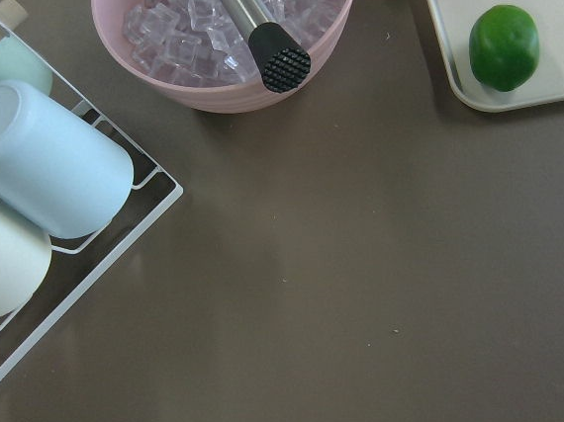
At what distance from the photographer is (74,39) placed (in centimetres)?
45.2

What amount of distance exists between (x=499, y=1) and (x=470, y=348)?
11.64 inches

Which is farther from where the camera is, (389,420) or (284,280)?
(284,280)

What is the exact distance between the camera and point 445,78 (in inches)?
15.21

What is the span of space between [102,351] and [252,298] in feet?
0.41

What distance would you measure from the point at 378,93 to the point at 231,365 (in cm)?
25.1

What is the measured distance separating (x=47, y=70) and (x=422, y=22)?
1.015 ft

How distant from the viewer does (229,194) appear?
0.38 meters

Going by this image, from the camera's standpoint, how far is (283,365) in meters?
0.34

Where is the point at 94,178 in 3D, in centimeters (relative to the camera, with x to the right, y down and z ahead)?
(-11.2, -2.0, 27.7)

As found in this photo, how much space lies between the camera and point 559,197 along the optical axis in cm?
34.7

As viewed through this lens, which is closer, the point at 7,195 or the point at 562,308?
the point at 7,195

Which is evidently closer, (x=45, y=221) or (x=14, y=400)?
(x=45, y=221)

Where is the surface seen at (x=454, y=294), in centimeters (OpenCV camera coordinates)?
(12.7, 6.1, 33.8)

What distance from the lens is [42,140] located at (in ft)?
0.82

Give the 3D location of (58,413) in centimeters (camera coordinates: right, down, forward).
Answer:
(-17.0, 15.4, 35.2)

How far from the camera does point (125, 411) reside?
346mm

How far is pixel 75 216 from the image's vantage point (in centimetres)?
28.1

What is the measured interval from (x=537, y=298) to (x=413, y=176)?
126 mm

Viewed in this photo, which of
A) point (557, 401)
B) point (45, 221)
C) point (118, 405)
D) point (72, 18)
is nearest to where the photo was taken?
point (45, 221)

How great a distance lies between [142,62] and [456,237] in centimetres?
27.7

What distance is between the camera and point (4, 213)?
274 millimetres

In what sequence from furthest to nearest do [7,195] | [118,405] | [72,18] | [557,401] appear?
[72,18]
[118,405]
[557,401]
[7,195]
